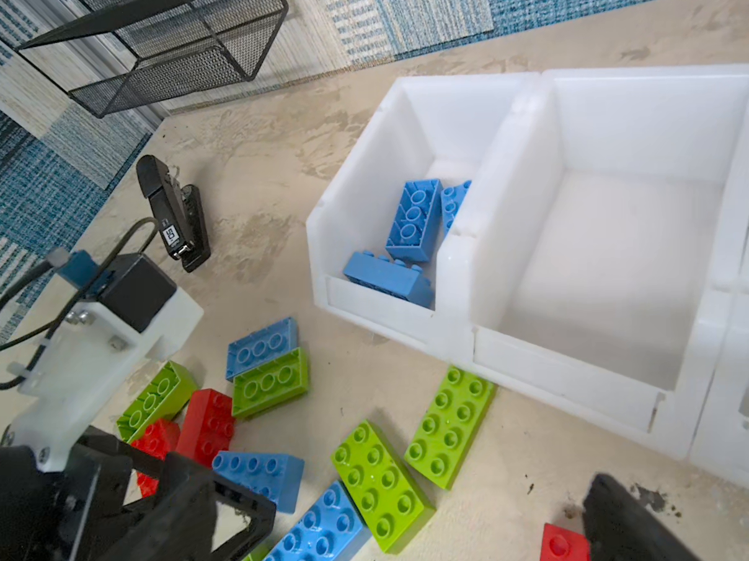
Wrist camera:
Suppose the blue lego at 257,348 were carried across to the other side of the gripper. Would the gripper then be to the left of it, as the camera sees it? yes
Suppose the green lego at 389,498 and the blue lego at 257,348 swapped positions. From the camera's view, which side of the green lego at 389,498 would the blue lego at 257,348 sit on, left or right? right
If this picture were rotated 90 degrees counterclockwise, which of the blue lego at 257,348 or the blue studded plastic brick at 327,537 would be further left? the blue lego
